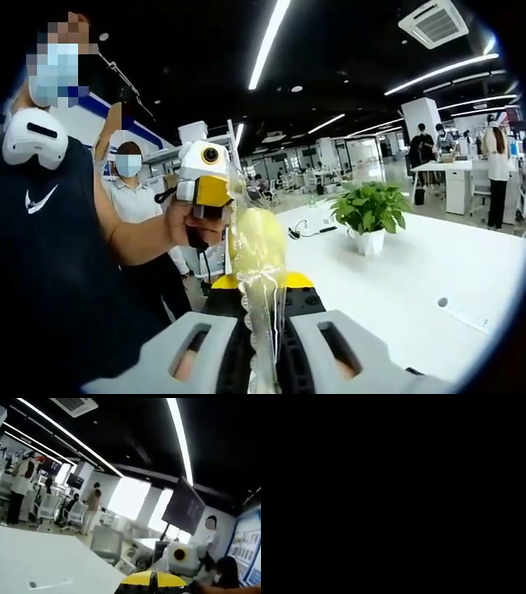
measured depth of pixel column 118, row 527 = 4.84 m.
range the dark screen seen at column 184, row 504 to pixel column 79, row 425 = 3.94 m.
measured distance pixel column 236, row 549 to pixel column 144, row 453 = 3.79 m.
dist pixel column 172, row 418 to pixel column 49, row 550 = 1.92 m.
